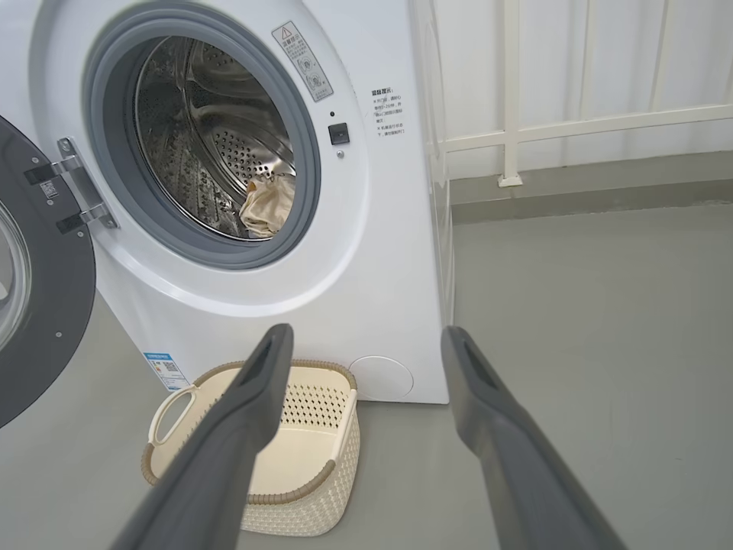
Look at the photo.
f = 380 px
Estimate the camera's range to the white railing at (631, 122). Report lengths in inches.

40.5 inches.

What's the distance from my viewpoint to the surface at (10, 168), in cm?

It's 42.3 centimetres away.

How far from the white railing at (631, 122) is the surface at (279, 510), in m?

roughly 1.233 metres

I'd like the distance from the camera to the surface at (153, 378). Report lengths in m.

0.817 metres.

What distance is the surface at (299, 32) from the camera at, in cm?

Around 36.1 centimetres.

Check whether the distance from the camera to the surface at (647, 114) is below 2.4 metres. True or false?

true

